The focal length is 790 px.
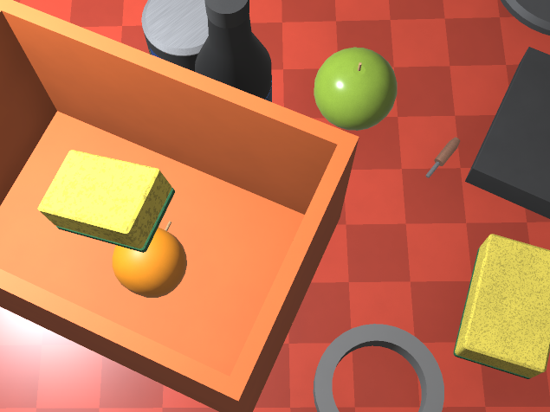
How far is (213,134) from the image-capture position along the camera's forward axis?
0.64 m

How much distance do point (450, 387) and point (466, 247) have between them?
12.4cm

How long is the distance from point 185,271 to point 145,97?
0.16 m

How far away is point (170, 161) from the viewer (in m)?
0.73

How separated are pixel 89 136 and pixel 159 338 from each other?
207 millimetres

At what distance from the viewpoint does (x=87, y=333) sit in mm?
540

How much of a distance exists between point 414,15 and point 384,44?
0.05 meters

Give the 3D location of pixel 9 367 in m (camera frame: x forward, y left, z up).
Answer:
(0.670, 0.228, -0.139)

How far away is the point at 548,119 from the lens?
71.6 centimetres

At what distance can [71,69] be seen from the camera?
0.64 metres

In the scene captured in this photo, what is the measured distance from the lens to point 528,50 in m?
0.74

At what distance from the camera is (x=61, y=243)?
705 mm

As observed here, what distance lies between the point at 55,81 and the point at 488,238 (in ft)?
1.30

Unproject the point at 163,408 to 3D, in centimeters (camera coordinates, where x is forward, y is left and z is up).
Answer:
(65.8, 9.4, -17.0)

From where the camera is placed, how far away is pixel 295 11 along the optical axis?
0.79 meters

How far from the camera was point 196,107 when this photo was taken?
604 mm

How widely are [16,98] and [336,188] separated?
300mm

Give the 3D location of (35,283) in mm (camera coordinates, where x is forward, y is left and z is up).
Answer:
(692, 213, -69)
